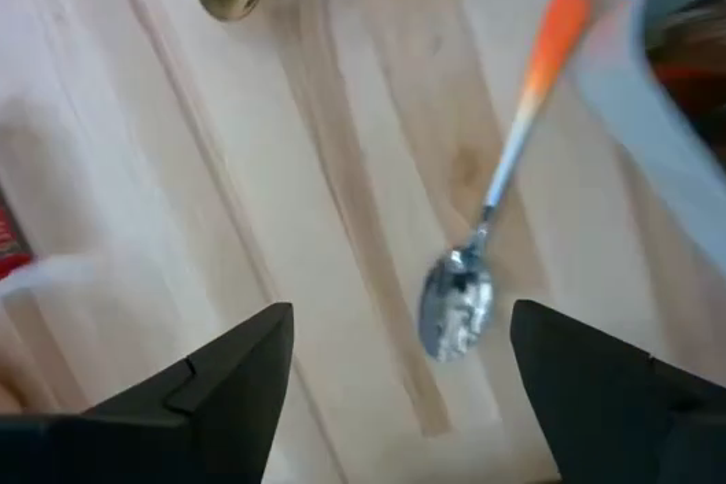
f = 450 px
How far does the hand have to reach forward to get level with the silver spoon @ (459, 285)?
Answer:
9.9 centimeters
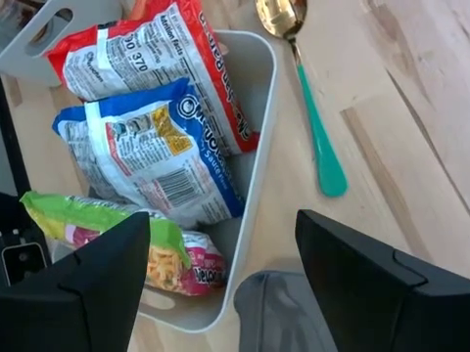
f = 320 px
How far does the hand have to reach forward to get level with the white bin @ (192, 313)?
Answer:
7.0 centimeters
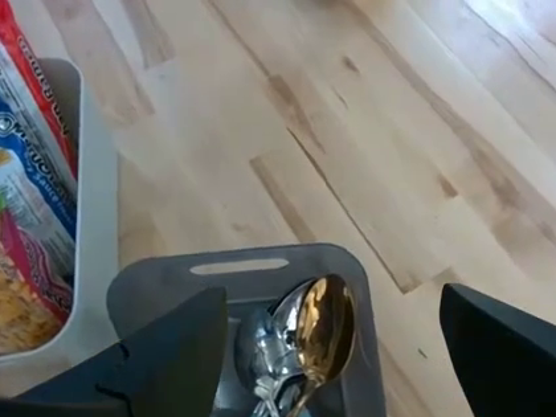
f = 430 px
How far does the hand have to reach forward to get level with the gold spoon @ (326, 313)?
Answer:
12.0 centimeters
